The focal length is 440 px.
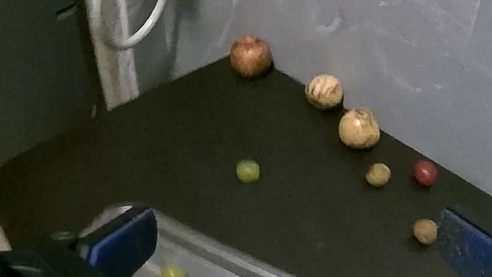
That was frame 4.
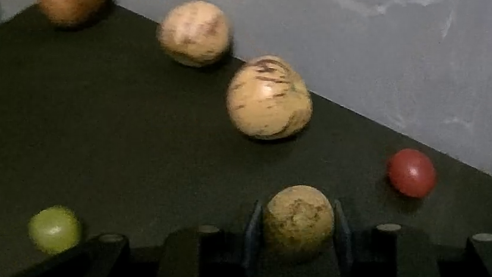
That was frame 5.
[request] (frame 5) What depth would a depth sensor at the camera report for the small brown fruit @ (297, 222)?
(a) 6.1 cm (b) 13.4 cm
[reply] b
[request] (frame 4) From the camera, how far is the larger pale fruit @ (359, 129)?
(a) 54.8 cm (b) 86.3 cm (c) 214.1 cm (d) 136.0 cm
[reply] a
